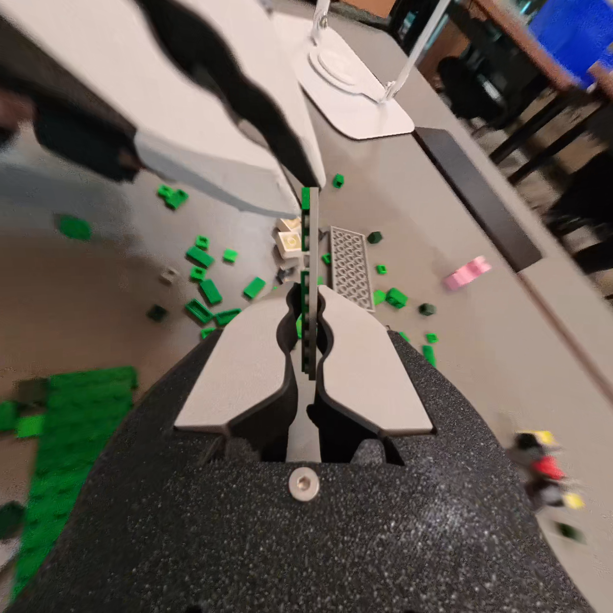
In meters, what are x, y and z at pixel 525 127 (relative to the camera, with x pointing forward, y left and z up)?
(1.405, -1.196, 0.978)

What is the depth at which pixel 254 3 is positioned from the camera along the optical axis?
0.084m

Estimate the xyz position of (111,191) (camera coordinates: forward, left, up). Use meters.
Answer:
(0.165, 0.125, 0.074)

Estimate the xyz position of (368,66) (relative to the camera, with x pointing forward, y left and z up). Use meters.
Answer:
(0.408, -0.098, 0.380)

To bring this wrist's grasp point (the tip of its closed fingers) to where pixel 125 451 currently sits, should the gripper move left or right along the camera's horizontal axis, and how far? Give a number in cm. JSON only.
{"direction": "left", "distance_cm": 4.1}

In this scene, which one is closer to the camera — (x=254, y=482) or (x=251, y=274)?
(x=254, y=482)

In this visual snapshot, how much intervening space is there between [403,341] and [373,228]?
0.617 feet

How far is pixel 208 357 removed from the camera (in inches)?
3.24

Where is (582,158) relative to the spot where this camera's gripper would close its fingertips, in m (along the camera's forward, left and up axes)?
(2.537, -2.879, 1.532)

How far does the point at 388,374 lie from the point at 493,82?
2.516m

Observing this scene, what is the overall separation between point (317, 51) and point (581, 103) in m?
1.623

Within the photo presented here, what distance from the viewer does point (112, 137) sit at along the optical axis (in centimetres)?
7.6

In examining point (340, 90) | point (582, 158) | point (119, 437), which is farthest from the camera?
point (582, 158)

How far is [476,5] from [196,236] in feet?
7.048

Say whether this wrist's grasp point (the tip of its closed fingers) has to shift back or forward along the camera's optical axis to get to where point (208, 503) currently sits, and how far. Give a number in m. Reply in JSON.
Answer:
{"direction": "back", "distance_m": 0.097}

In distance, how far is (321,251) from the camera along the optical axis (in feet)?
0.704

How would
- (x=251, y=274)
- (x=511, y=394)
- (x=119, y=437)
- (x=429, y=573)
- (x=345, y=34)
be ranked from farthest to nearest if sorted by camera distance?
1. (x=345, y=34)
2. (x=511, y=394)
3. (x=251, y=274)
4. (x=119, y=437)
5. (x=429, y=573)

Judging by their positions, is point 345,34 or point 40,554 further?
point 345,34

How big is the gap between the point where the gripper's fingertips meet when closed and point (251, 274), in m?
0.056

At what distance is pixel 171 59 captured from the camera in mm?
93

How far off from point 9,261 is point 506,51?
6.365ft

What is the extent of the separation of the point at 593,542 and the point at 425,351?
0.614ft

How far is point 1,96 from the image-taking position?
94 mm

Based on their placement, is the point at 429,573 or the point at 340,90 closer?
the point at 429,573

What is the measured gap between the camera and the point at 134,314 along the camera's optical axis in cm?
14.2

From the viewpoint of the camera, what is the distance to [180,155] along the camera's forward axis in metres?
0.077

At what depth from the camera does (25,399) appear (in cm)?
10.7
